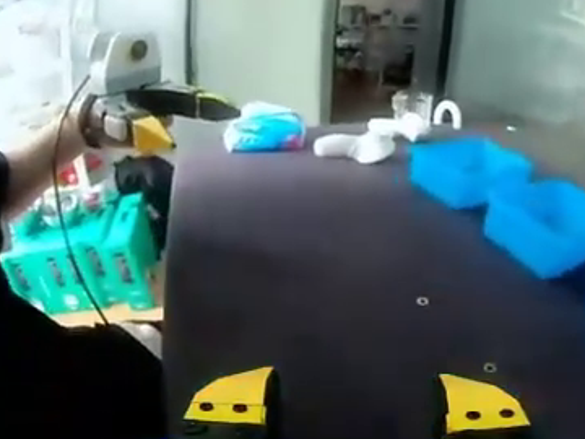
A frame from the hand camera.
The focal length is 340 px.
Could you estimate how far the spot at pixel 238,25 is from the camera? No need to be exact. Tell me briefly.

150 cm or so.

Nearer to camera: the spot at pixel 520,64, or the spot at pixel 95,286? Tell me briefly.

The spot at pixel 520,64 is closer to the camera.

Where along the depth axis is the spot at pixel 147,67, counting from the camera? No need to be exact. Tell me briefly.

Looks like 32 cm.

farther from camera: the spot at pixel 142,174 than the spot at pixel 184,293?

yes

how far apart the spot at pixel 421,150 and the spot at pixel 184,293
No need to be exact. Tell me briefly.

About 36 cm.

Next, the distance between the spot at pixel 520,64 and the spot at pixel 142,174. No need to be exact. Tell me briefly.

159 cm

Please tell me the depth of the spot at pixel 421,150 as seen from the camera. No need to be exact. Tell me briefly.

It's roughly 46 cm from the lens.

